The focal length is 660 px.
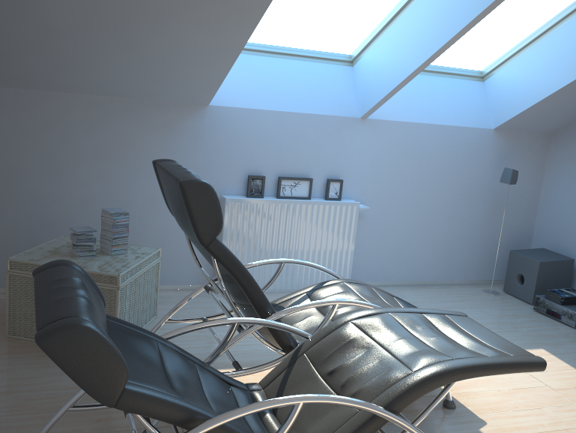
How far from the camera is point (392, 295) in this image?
4293 mm

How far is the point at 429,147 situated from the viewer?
5.98 m

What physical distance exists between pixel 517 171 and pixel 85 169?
374 cm

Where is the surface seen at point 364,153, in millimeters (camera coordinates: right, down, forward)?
(660, -543, 5757)

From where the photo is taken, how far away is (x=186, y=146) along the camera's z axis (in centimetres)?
518

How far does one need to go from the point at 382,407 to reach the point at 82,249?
248 cm

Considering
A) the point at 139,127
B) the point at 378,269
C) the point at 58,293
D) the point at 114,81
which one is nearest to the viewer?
the point at 58,293

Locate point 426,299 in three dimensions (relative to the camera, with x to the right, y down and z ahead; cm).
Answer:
(122, 73, 585)

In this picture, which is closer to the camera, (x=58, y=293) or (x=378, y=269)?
(x=58, y=293)

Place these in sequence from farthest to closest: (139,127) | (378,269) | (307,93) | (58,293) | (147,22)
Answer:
(378,269)
(307,93)
(139,127)
(147,22)
(58,293)

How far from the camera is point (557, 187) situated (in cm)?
635

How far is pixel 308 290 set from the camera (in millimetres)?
4090

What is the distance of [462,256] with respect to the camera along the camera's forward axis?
6.38 m

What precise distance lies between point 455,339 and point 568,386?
1765 mm

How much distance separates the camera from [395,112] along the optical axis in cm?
583

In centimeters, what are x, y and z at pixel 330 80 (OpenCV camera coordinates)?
(36, -115, 568)

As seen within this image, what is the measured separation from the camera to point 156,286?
4699mm

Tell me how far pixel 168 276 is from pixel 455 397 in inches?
97.9

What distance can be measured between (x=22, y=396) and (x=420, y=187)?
12.7 feet

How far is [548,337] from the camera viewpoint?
5.17m

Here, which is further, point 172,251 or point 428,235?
point 428,235

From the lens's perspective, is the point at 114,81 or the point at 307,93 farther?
the point at 307,93

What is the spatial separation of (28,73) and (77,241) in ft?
4.00
